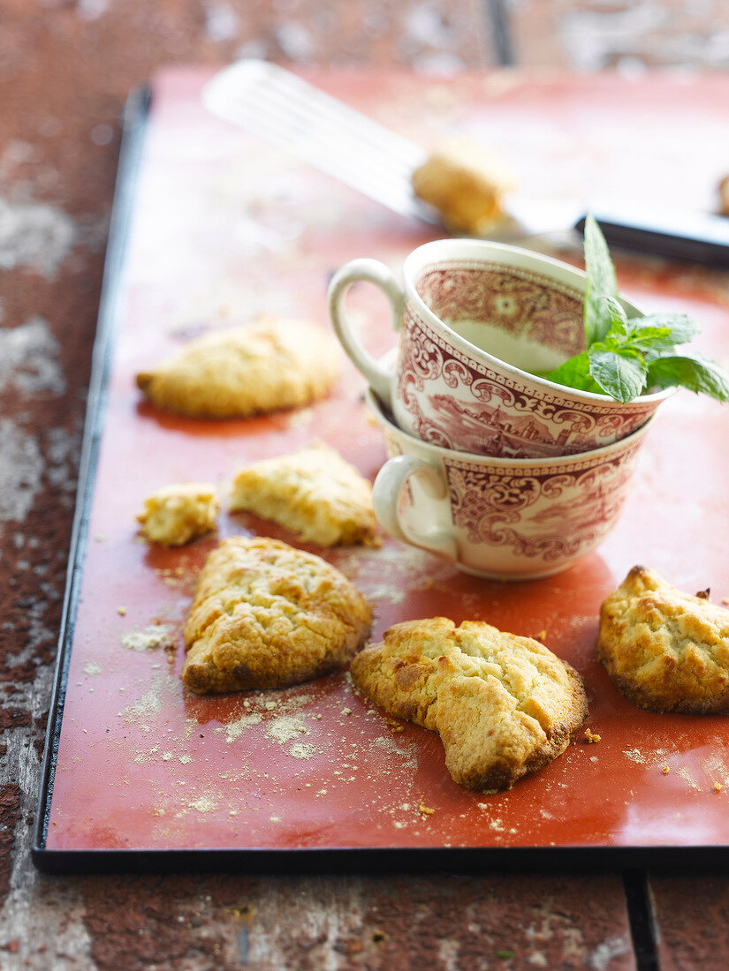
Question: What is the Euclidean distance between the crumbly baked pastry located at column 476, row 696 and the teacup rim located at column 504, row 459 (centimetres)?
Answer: They're about 8.0 cm apart.

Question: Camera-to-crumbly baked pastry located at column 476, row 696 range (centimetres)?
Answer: Looks like 48.5 cm.

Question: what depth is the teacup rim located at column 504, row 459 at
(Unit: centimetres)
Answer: Depth: 51.4 cm.

